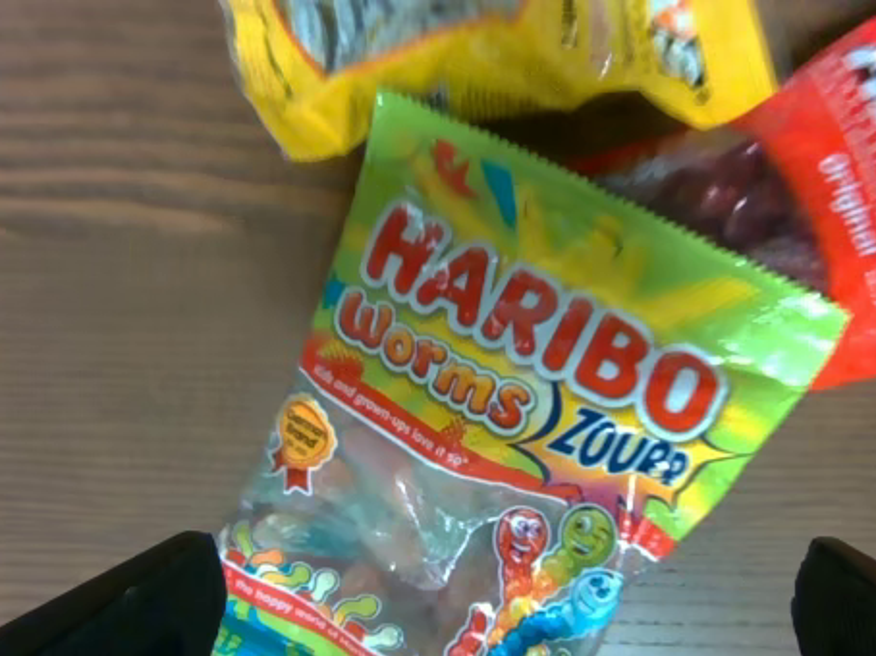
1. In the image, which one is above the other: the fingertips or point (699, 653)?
the fingertips
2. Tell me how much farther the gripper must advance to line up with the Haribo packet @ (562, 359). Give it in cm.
8.2 centimetres
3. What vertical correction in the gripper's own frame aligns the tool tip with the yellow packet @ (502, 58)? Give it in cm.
up 6.8 centimetres
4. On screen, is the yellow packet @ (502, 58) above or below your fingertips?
above
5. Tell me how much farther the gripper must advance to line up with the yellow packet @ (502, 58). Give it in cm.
12.3 centimetres
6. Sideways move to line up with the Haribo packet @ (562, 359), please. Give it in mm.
right 17 millimetres
